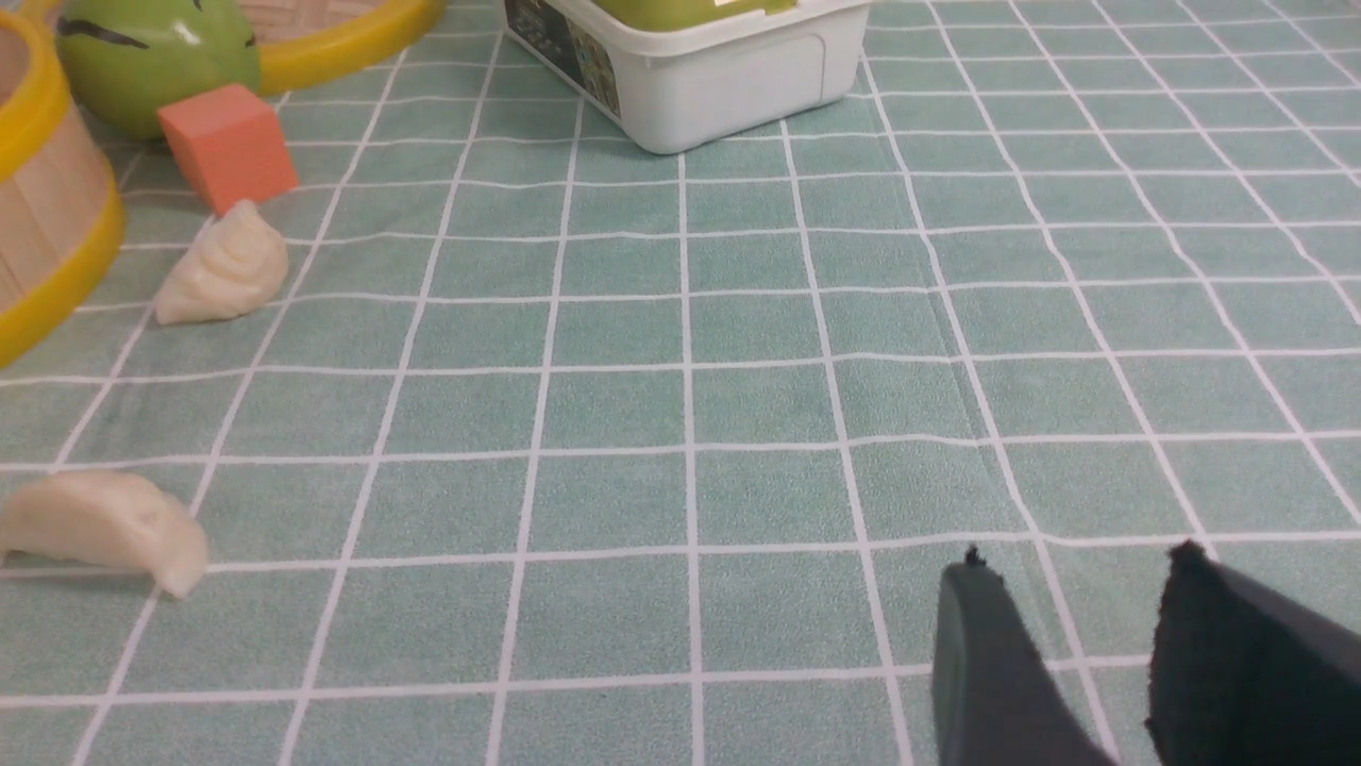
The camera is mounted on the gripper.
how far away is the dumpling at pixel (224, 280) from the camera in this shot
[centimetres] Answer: 34.2 centimetres or so.
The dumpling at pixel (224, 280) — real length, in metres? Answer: 0.047 metres end to end.
